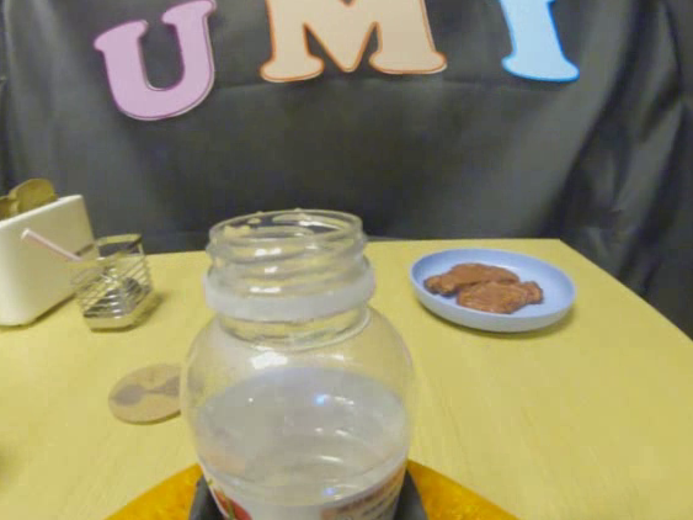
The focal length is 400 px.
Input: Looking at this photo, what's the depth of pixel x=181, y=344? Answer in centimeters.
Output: roughly 39 cm
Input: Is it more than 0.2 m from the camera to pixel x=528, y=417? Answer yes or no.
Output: yes
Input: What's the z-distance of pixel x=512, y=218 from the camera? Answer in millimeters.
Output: roughly 758 mm
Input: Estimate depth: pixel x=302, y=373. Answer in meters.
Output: roughly 0.09 m
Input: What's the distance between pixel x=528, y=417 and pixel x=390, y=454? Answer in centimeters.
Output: roughly 25 cm
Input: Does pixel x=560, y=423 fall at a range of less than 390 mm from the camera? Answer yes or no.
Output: yes
